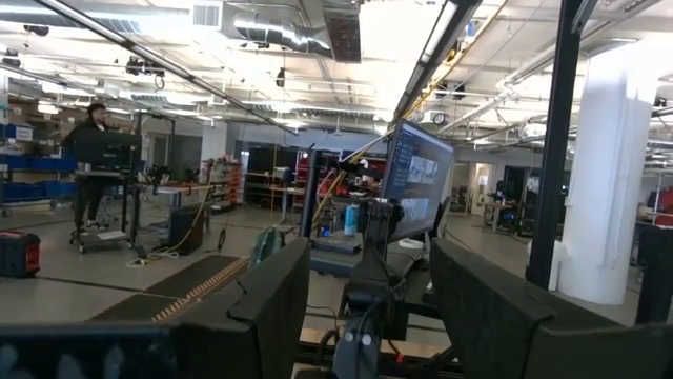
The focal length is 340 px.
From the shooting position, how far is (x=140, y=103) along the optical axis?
5520 millimetres

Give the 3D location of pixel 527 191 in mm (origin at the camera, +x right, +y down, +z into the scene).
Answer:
(3085, -26, 5567)

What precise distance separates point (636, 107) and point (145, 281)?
16.459ft

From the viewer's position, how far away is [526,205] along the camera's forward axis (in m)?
5.588

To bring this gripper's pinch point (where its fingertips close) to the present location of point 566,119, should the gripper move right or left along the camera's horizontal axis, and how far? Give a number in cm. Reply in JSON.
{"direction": "right", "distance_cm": 46.8}

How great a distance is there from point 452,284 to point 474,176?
6.054 m

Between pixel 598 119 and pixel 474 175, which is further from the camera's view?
pixel 474 175

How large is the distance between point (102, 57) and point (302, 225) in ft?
17.218

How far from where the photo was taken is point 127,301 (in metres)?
2.774

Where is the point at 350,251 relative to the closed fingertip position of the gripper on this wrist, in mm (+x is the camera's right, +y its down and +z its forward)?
(33, 207, 1212)

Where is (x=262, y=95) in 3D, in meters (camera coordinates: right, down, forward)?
(-1.271, -1.602, 5.605)

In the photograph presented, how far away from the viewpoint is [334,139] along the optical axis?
226.21 inches

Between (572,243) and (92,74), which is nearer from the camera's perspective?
(572,243)

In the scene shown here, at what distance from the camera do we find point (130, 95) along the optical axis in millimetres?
5443

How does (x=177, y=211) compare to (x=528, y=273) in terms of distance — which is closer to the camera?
(x=528, y=273)

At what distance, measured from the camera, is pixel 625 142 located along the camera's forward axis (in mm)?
3322

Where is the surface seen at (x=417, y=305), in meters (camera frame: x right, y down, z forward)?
(0.250, 0.361, 1.086)

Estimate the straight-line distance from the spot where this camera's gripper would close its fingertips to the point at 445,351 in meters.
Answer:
0.812

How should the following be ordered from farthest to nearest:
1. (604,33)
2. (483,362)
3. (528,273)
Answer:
1. (604,33)
2. (528,273)
3. (483,362)

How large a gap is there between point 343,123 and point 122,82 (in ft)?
11.833

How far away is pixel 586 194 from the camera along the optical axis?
3.553 meters

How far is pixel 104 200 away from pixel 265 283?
5.190 m

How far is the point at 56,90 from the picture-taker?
5359 mm

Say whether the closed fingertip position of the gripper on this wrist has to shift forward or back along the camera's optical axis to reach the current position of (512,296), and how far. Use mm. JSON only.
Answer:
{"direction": "back", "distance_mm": 42}

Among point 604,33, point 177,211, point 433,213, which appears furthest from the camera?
point 177,211

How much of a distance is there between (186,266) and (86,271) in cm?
89.3

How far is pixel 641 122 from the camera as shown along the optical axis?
10.964 ft
